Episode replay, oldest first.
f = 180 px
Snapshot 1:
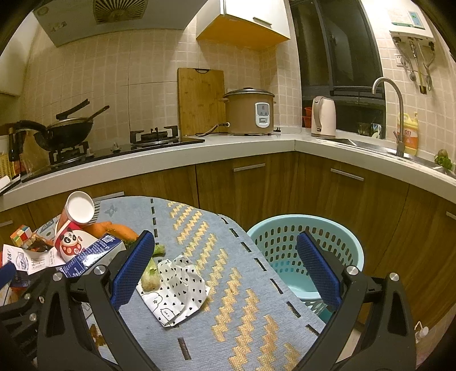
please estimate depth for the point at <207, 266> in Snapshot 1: 8.3 in
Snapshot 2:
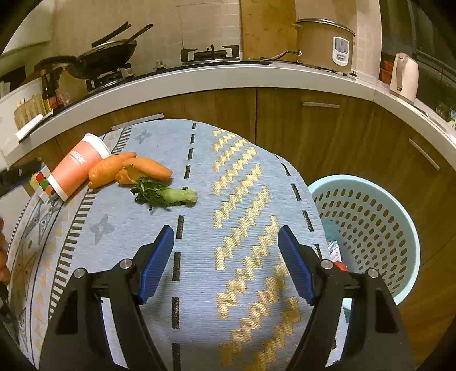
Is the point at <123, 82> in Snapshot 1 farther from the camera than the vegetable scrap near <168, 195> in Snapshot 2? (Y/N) Y
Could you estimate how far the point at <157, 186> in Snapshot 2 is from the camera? 7.2 in
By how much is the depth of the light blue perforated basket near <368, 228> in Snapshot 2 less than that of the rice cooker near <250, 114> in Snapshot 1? 18.5 in
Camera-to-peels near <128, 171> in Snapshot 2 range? 7.7 in
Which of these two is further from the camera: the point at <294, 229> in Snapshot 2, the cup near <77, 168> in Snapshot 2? The cup near <77, 168> in Snapshot 2
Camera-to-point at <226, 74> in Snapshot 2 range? 12.9 in
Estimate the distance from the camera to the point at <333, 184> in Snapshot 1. 23.1 in
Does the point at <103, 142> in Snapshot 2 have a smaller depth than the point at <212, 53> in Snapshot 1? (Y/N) Y
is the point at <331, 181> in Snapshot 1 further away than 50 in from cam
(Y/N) N
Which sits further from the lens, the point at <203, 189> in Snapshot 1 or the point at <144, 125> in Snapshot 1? The point at <144, 125> in Snapshot 1
